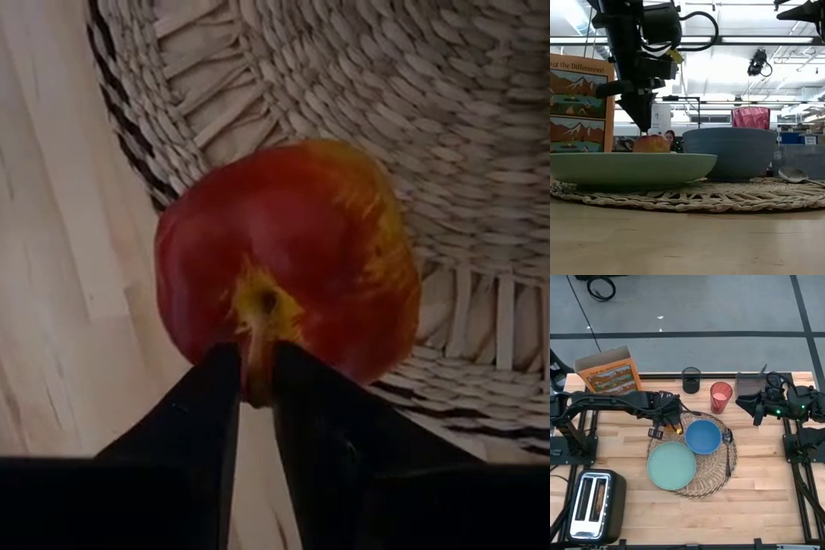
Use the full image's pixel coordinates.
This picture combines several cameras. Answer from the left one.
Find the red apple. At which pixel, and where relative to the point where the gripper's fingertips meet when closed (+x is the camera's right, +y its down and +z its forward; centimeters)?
(292, 262), offset (0.6, -2.3, 0.2)

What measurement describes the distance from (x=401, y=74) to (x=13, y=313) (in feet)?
0.697

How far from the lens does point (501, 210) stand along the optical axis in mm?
180

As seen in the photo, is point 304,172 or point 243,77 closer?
point 304,172

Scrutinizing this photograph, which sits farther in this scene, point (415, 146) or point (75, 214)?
point (75, 214)

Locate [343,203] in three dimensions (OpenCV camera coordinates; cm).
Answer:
(1.5, -1.6, 11.3)

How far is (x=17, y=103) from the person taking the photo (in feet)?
0.724

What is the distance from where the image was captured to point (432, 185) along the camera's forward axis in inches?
7.22

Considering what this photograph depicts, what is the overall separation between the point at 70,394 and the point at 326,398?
0.677 feet

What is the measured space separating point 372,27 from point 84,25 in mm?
120

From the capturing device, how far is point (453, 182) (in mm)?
182

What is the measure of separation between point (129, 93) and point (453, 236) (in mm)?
139

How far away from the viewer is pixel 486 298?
0.613 feet

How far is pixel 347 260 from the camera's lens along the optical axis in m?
0.114

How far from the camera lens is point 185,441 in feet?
0.202

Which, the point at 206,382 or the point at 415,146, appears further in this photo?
the point at 415,146

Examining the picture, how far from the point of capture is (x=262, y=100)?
0.191m

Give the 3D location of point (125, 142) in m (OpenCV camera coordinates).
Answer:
(-0.064, -0.056, 0.205)
